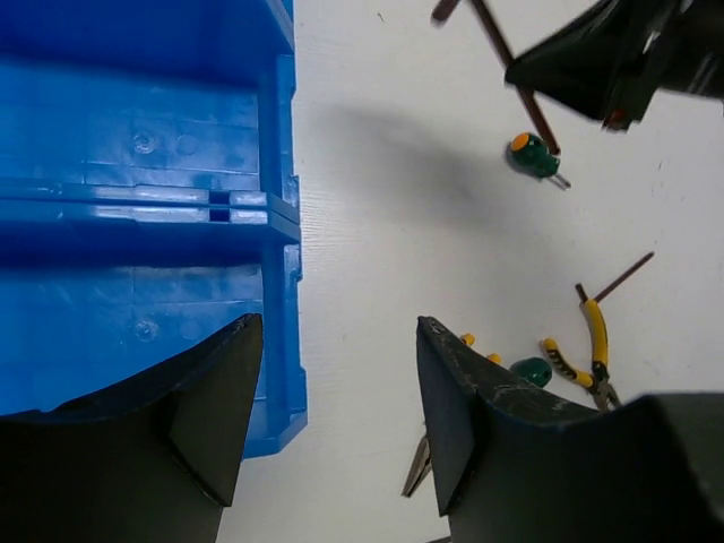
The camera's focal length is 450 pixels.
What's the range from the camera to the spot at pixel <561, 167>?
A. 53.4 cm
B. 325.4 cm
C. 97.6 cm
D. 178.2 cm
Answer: A
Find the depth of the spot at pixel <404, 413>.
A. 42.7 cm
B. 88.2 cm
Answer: A
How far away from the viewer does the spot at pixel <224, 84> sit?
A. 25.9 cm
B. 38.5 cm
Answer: B
